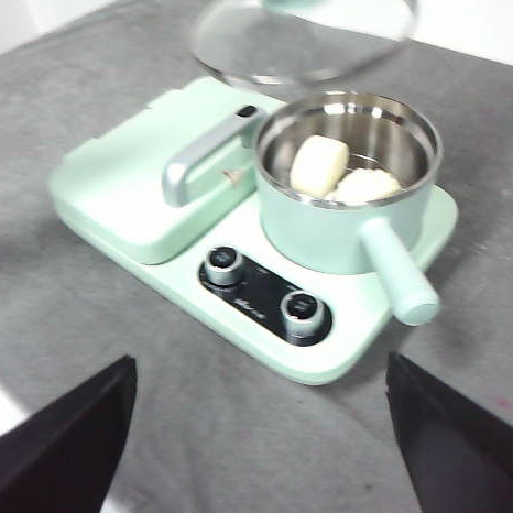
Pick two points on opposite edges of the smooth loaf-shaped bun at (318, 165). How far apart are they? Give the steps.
Actual size ≈ 4.6 cm
Edge pixels: (295, 158), (343, 174)
Size in the image = √((343 - 295)² + (174 - 158)²) = 51 px
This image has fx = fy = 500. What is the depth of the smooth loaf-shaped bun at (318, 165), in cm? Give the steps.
Distance = focal length × actual size / size in the image = 500 × 4.6 / 51 = 45.1 cm
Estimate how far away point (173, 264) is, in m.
0.453
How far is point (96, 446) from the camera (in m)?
0.098
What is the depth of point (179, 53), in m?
0.846
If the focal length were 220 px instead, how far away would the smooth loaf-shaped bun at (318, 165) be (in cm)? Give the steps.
Distance = focal length × actual size / size in the image = 220 × 4.6 / 51 = 19.8 cm
